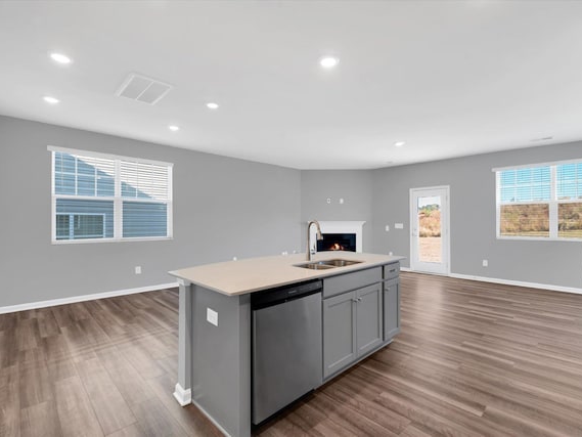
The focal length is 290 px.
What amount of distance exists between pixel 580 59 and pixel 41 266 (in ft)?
21.5

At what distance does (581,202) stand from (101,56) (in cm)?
713

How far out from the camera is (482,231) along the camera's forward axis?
5920mm

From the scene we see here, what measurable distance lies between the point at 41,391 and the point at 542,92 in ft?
17.4

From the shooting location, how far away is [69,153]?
4382mm

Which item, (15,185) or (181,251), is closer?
(15,185)

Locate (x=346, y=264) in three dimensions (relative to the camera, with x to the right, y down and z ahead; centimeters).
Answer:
(56, 46, 289)

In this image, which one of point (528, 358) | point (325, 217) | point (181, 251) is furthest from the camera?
point (325, 217)

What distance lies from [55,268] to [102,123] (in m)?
2.22

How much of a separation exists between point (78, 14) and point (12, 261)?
360 cm

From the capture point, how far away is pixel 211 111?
3635 mm

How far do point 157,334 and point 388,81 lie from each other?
11.9ft

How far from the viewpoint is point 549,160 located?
17.1 ft

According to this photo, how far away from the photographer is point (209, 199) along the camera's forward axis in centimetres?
596

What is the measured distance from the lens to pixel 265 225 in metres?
7.04

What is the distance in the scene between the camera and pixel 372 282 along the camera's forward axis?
2.63m

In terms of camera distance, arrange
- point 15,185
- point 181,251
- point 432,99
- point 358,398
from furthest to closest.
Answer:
1. point 181,251
2. point 15,185
3. point 432,99
4. point 358,398

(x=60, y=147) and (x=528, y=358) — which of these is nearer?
(x=528, y=358)

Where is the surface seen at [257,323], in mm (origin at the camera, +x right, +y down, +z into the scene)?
(-199, 623, 1702)

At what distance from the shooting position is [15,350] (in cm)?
280

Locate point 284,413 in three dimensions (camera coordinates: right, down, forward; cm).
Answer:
(-4, 131, 193)

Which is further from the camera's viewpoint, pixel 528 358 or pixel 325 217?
pixel 325 217

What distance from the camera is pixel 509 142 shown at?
16.5 feet
